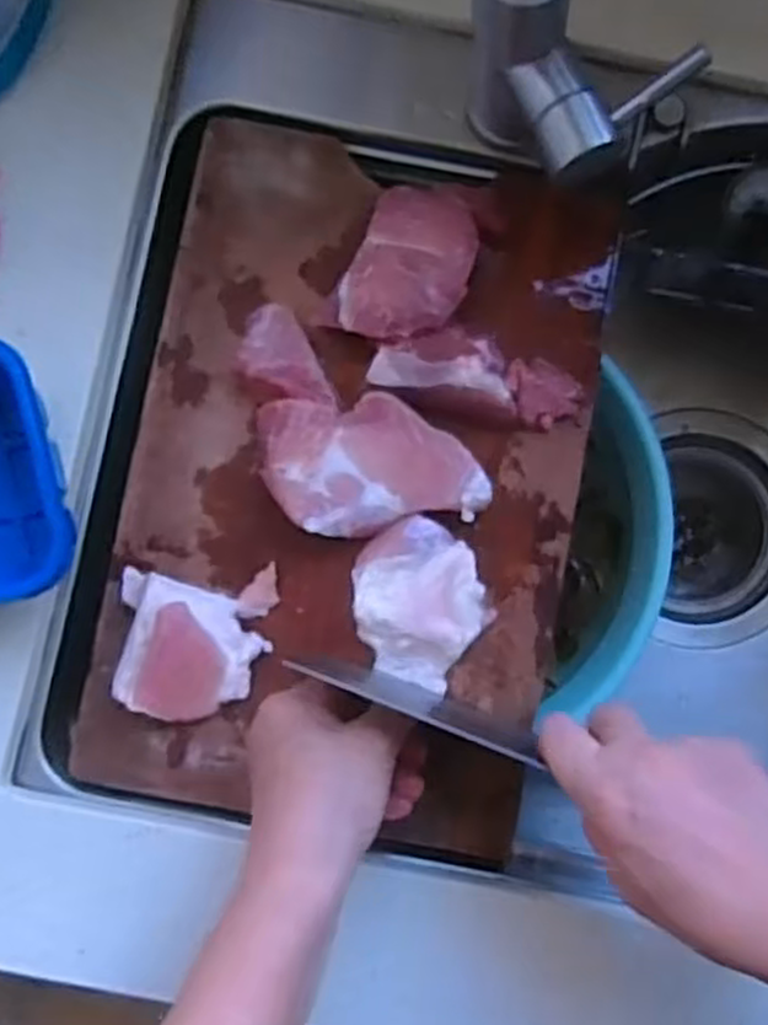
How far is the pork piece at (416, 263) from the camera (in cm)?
49.6
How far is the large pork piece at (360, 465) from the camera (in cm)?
48.7
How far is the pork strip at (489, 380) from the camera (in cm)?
49.5
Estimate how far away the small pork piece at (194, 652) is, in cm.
48.2
